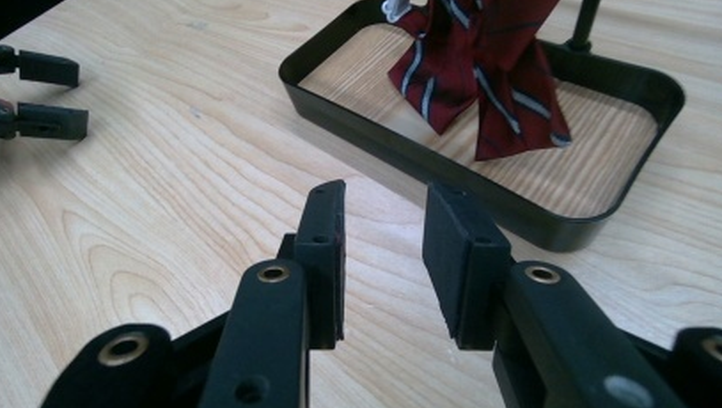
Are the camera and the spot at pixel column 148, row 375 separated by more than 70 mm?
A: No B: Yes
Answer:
A
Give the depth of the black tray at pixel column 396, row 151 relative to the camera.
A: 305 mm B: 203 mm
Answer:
B
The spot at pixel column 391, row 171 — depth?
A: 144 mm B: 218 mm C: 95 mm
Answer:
B
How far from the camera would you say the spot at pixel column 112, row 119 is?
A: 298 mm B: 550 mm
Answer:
A
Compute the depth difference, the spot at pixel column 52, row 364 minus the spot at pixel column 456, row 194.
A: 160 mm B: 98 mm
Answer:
B
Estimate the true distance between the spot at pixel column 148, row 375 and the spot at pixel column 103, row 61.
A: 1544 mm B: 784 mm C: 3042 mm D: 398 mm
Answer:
D
